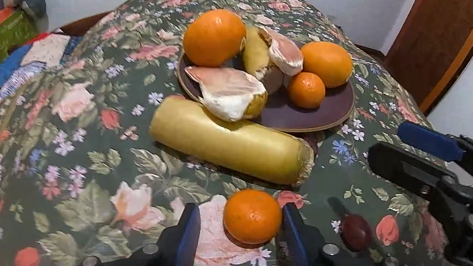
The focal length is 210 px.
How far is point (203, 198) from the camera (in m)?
0.14
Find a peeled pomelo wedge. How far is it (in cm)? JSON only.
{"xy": [234, 95], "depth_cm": 13.6}
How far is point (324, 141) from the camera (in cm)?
18.3
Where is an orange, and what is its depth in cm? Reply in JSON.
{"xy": [251, 213], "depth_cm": 10.7}
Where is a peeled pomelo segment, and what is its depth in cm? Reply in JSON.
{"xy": [286, 56], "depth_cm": 16.0}
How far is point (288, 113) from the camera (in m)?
0.20
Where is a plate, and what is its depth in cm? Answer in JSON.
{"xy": [280, 115], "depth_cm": 19.1}
